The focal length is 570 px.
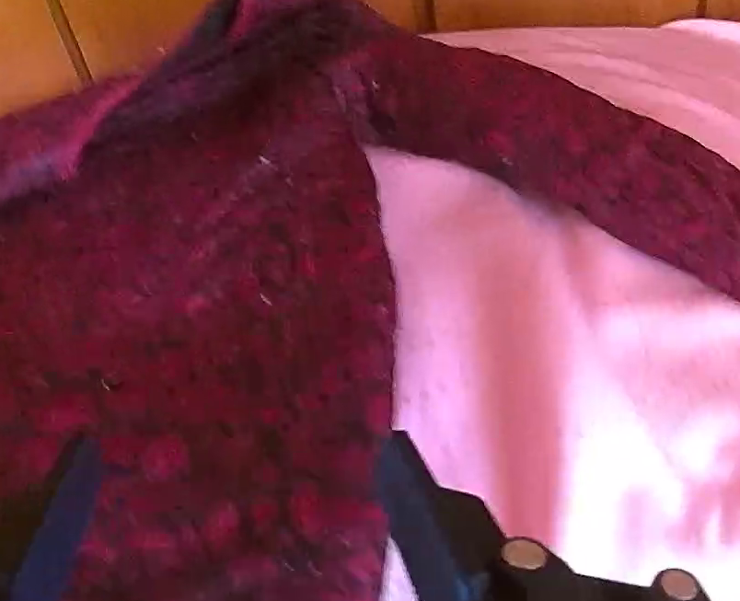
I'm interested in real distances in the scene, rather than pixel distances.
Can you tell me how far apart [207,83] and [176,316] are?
0.198 m

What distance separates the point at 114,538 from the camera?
0.186 meters

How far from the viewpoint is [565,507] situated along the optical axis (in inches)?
7.35

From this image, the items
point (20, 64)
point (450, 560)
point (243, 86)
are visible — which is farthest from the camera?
point (20, 64)

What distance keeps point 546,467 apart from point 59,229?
322mm

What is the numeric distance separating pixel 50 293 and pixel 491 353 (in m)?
0.246

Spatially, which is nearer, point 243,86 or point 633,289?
point 633,289

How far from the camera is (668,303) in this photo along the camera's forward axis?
0.237m

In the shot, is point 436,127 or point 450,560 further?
point 436,127

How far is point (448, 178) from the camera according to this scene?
31.8 centimetres

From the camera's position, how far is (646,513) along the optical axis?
18.1 centimetres

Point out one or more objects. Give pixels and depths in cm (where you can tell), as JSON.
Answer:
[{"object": "bed", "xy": [647, 422]}, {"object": "sweater", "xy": [140, 351], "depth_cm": 25.8}]

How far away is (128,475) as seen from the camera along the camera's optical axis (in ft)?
0.678

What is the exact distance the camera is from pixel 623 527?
0.588 feet

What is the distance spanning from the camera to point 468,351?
0.235 meters

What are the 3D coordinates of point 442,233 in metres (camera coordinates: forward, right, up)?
(0.285, 0.037, 0.033)

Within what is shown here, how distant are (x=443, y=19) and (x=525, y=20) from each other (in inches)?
4.06

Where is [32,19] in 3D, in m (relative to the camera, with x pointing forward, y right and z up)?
(0.482, -0.347, 0.314)
